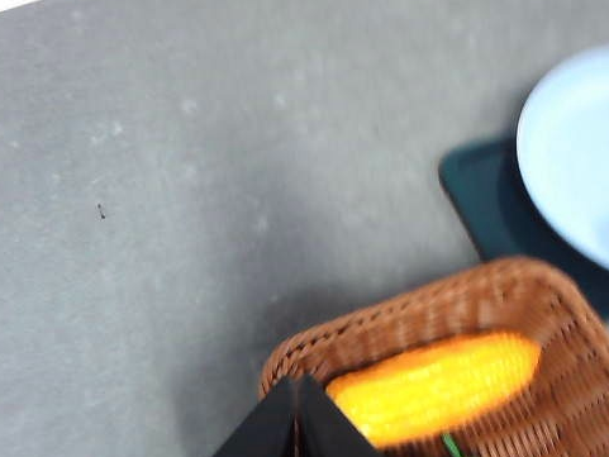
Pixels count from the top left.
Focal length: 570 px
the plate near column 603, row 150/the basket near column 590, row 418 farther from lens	the plate
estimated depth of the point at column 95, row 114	53.7 cm
